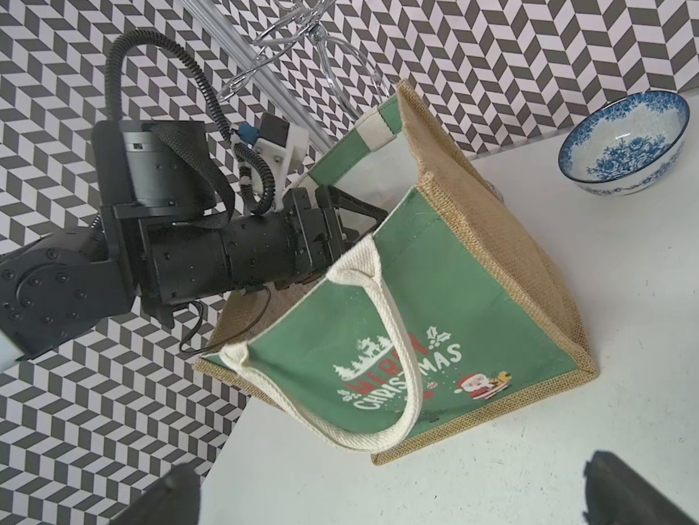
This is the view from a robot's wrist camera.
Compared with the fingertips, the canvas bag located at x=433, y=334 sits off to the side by 1.9 inches to the right.
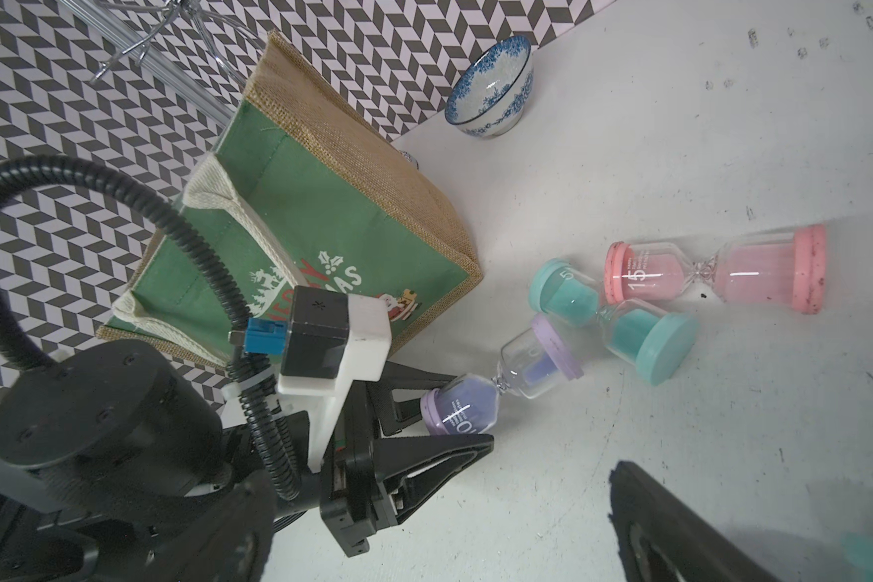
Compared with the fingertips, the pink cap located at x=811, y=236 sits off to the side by 7.8 inches to the right.
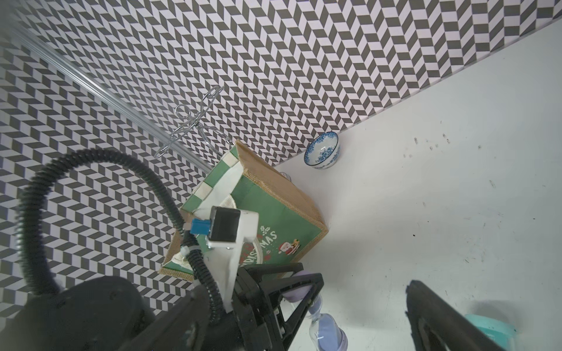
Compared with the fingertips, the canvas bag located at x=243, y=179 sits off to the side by 3.7 inches to the left.
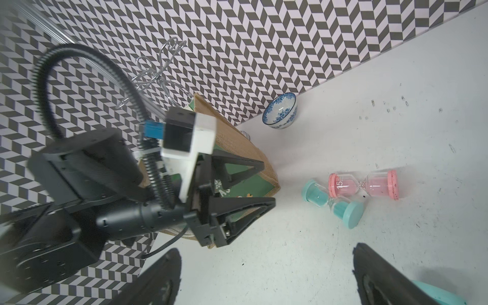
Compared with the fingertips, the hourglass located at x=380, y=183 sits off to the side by 7.6 inches to the right.
